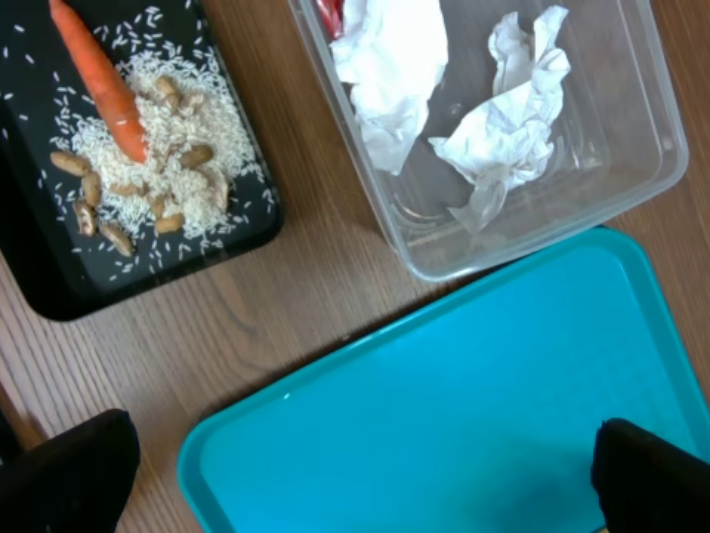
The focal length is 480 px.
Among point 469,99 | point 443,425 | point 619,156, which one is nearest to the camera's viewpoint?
point 619,156

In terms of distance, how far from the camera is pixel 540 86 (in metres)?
0.325

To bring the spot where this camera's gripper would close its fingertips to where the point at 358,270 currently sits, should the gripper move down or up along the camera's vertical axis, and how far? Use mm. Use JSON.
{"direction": "up", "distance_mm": 31}

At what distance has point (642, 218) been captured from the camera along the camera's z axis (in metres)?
0.392

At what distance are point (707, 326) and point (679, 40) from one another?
0.241 meters

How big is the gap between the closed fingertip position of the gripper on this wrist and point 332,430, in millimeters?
313

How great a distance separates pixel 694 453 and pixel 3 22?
650 mm

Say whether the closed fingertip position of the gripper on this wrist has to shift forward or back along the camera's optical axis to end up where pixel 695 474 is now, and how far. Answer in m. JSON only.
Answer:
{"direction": "back", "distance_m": 0.027}

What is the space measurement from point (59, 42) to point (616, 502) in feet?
1.362

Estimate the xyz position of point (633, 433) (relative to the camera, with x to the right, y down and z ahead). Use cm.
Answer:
(4.9, 3.0, 8.3)

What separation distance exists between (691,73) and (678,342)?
0.727 ft

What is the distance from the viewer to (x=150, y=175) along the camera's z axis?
33.6 cm

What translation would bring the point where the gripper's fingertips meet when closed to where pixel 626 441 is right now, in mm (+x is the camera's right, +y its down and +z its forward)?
(47, -3, -12)

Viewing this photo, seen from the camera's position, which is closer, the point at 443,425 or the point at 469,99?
the point at 469,99

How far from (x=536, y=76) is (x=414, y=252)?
5.92 inches

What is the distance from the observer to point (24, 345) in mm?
366

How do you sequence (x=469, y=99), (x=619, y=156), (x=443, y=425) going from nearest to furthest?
(x=619, y=156) → (x=469, y=99) → (x=443, y=425)

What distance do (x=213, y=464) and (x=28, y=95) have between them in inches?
12.10

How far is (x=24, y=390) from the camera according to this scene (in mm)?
370

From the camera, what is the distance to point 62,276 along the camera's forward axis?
0.360 m

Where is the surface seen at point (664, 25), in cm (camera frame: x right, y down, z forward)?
(24.8, -19.3, 37.5)

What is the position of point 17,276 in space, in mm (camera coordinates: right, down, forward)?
(-230, 7, 330)

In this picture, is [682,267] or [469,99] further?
[682,267]

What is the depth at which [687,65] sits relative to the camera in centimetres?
38.0

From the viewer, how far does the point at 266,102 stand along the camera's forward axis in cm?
36.0

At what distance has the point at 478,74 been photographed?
1.182 ft
